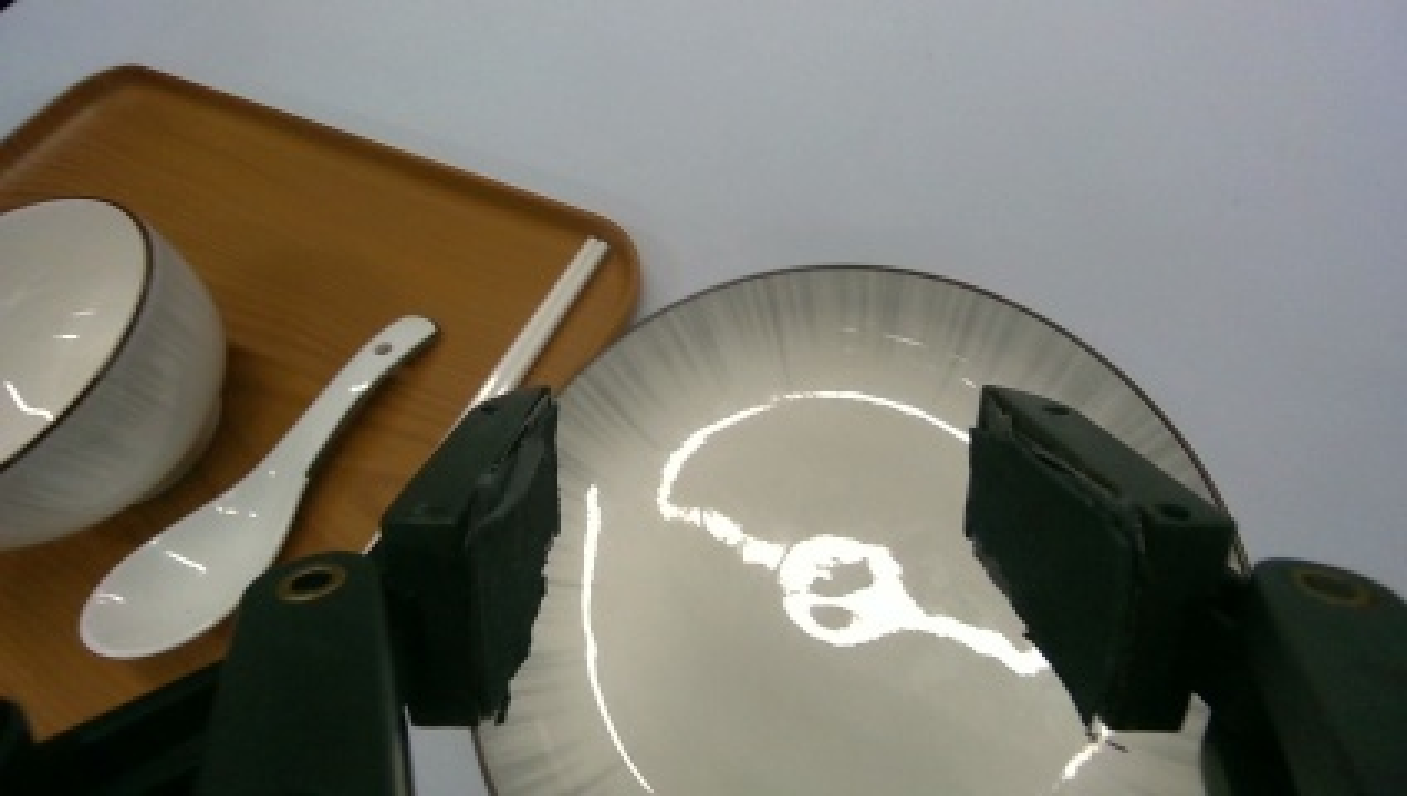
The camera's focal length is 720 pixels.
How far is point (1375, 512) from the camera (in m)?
0.18
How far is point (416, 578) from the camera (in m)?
0.07
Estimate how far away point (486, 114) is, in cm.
33.0
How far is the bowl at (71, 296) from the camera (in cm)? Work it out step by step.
Real size ≈ 10.1 cm
Edges: (112, 203), (112, 512)
Apparent size = 512 − 203 = 309 px
Depth = focal length × real size / apparent size = 720 × 10.1 / 309 = 23.5 cm
